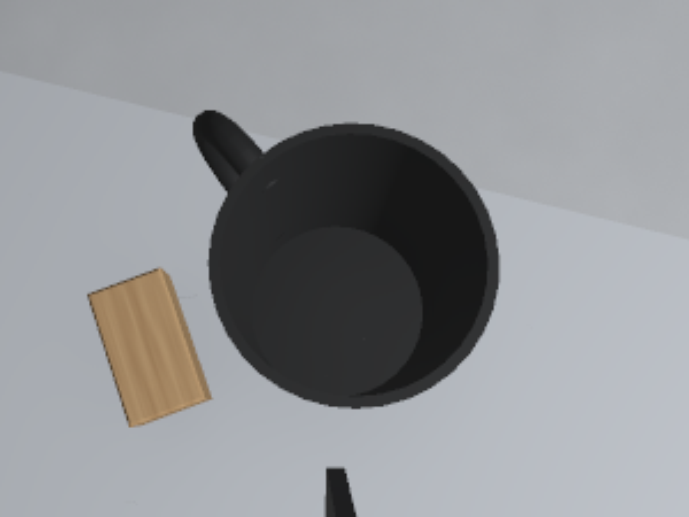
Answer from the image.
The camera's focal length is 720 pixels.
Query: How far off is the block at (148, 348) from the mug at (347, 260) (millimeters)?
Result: 87 mm
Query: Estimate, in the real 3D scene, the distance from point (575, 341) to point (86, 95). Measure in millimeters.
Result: 231 mm
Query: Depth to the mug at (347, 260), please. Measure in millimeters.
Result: 296 mm
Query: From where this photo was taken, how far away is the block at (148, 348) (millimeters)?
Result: 267 mm
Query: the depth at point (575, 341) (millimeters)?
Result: 299 mm
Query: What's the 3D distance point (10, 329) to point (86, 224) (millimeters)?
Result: 54 mm
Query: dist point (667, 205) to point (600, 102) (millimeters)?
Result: 51 mm
